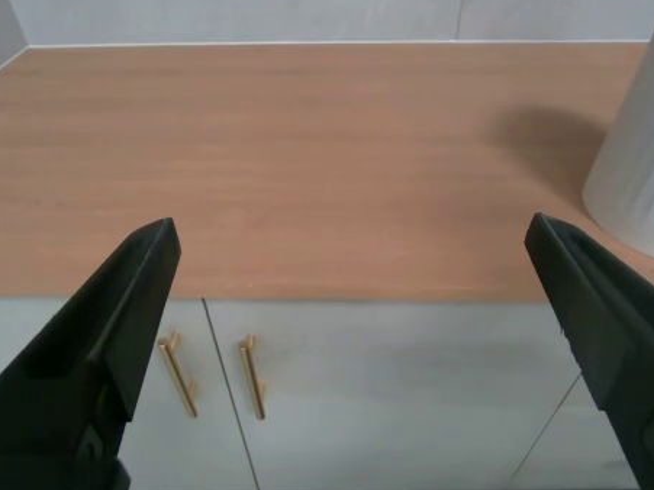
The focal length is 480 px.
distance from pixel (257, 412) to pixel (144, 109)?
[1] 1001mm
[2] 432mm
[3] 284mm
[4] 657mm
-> 2
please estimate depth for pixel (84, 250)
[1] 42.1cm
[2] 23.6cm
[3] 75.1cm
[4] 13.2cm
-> 1
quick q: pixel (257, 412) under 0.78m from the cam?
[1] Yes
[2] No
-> 1
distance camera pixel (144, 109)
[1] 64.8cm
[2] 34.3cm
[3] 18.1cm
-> 1
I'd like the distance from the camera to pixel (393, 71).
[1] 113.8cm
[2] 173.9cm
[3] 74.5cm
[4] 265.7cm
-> 3
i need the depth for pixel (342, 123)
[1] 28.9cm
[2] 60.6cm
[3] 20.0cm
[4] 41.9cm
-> 2
